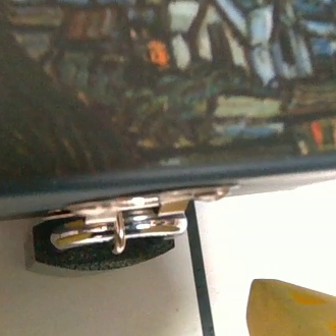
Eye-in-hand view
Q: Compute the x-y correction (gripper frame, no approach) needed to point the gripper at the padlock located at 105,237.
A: left: 0.1 in, up: 0.4 in
